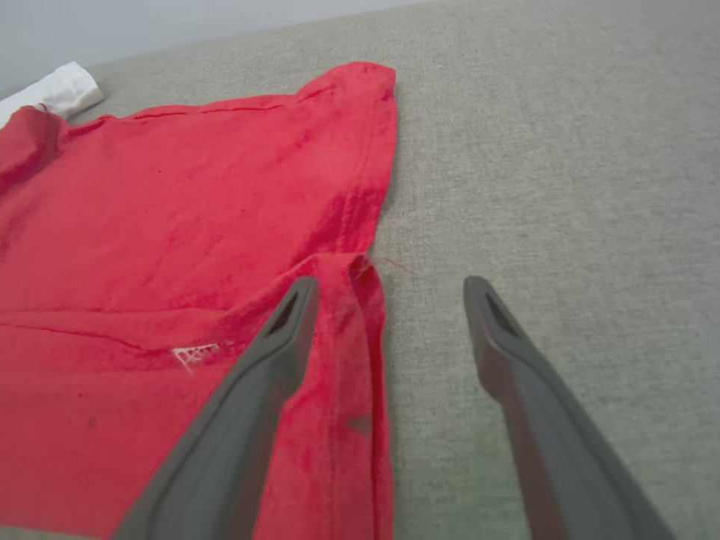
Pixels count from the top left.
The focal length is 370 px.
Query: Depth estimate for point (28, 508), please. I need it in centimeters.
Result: I'd say 14.5 cm.
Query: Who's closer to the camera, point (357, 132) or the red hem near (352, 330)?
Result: The red hem near (352, 330) is the nearer one.
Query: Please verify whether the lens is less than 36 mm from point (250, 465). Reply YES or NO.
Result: NO.
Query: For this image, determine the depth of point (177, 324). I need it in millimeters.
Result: Its depth is about 159 mm.
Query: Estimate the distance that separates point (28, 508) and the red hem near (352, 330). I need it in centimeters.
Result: 14.5 cm
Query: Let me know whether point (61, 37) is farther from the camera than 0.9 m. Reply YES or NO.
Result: NO.
